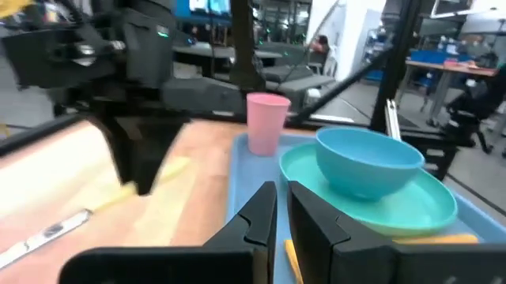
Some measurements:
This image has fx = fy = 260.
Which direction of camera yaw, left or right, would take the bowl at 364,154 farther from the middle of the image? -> left
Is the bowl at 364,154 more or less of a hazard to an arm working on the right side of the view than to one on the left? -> more
